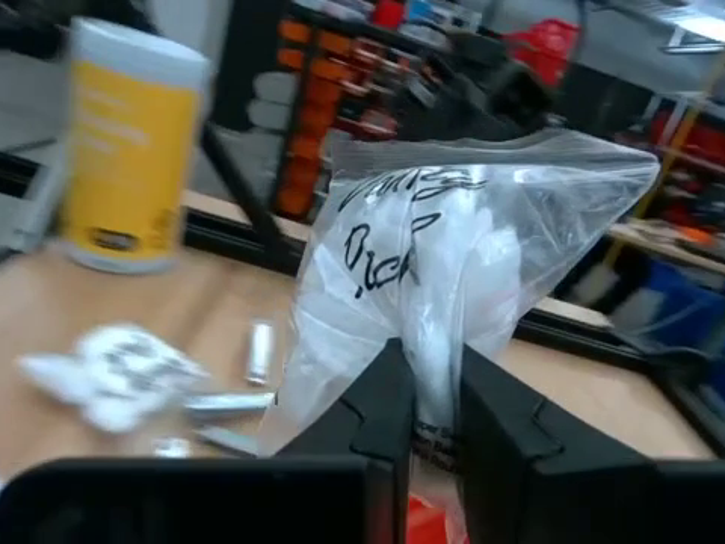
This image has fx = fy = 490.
- Who's closer to the camera, the surface at 27,227 or the surface at 582,173?
- the surface at 582,173
- Compare the surface at 530,337 with the surface at 562,46: which one is closer to the camera?
- the surface at 530,337
- Could you estimate how far the surface at 213,299 is from the camera?
- 48.1 cm
